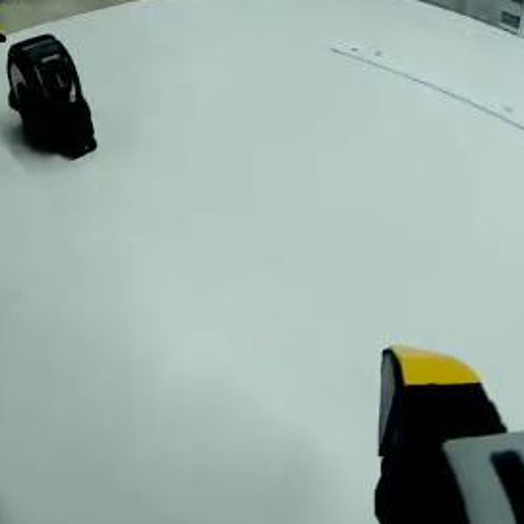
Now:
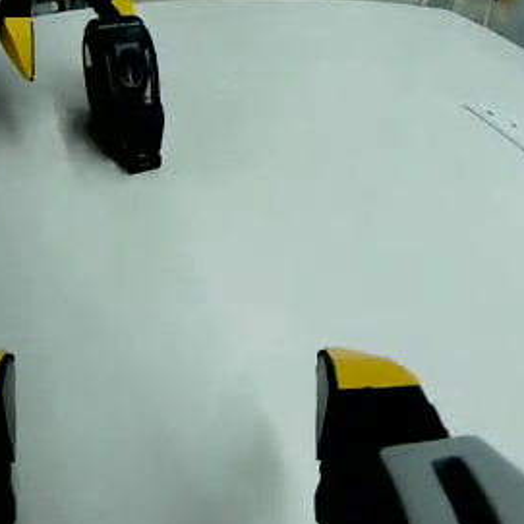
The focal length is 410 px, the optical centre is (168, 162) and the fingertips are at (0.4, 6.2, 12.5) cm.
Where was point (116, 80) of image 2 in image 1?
[49, 86]
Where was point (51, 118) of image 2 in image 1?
out of view
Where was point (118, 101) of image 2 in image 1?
[51, 104]
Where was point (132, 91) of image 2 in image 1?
[62, 93]
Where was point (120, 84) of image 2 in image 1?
[52, 89]
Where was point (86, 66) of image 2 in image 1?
[14, 84]
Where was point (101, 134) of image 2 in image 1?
[35, 137]
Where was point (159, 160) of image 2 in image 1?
[95, 143]
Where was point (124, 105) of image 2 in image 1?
[55, 106]
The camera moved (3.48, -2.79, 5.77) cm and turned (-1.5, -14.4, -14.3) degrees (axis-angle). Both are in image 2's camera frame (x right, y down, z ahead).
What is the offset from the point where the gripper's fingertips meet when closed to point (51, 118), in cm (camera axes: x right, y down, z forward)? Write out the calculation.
In image 1: out of view, so can't triangulate
Depth ≈ 33.1 cm
Right of the camera ≈ -9.8 cm
Down from the camera ≈ -3.6 cm
Offset = (right, down, depth) − fingertips = (-9.8, -3.6, 33.1) − (0.4, 6.2, 12.5) = (-10.2, -9.8, 20.6) cm
Between the fingers? no
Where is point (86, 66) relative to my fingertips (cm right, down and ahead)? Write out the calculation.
In image 1: (14, 84)
Lens distortion: too large to triangulate
Depth ≈ 29.6 cm
Right of the camera ≈ -6.2 cm
Down from the camera ≈ -7.2 cm
Offset = (right, down, depth) − fingertips = (-6.2, -7.2, 29.6) − (0.4, 6.2, 12.5) = (-6.6, -13.4, 17.1) cm
Between the fingers? no
